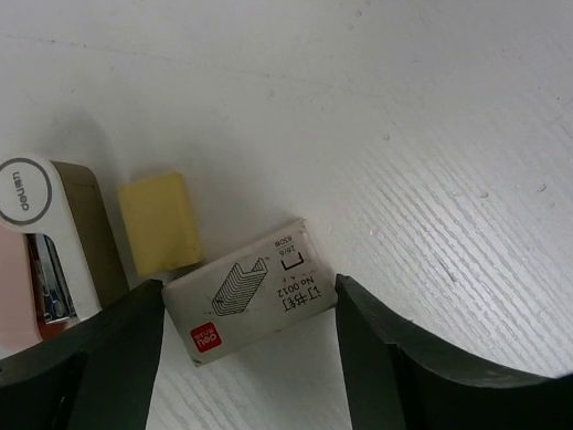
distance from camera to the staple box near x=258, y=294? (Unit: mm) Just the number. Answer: 141
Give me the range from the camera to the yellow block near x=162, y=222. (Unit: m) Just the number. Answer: 0.147
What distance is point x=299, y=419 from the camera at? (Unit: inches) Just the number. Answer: 6.3
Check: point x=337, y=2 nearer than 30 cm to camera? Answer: yes
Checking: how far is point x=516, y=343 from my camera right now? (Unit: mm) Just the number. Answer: 158
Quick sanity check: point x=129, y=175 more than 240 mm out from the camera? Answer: no
